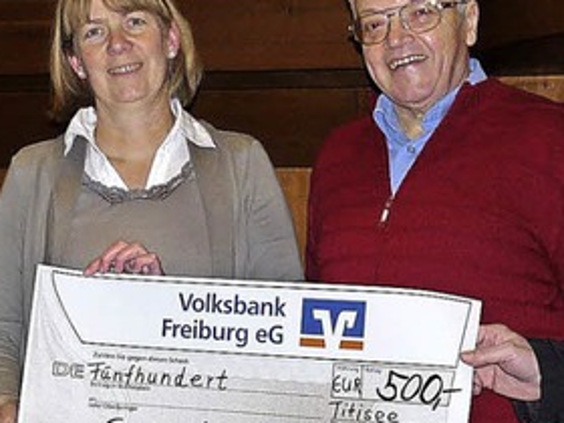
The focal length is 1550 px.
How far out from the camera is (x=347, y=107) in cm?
494

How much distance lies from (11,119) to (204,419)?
2347mm

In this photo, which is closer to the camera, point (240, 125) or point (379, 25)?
point (379, 25)

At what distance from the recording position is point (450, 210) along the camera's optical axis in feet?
10.4

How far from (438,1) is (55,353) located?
1105 mm

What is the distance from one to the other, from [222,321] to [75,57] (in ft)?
2.52

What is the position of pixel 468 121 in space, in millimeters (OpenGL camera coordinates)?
(394, 190, -3277)

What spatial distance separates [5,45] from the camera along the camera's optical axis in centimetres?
505

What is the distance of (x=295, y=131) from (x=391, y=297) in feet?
6.65

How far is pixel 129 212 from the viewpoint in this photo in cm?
343

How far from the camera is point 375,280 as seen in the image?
3224mm

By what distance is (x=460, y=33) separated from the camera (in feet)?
10.9

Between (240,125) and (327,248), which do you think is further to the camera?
(240,125)

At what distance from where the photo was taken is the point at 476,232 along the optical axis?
3.16m

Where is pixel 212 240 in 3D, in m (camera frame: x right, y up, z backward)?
(-0.15, -0.06, -3.42)

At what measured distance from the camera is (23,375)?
3.33 m

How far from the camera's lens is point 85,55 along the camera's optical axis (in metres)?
3.47

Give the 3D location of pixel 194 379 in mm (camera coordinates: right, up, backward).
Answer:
(-181, -347, -3212)

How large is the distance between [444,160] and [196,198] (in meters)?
0.57

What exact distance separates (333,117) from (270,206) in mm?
1528

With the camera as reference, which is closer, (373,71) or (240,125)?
(373,71)
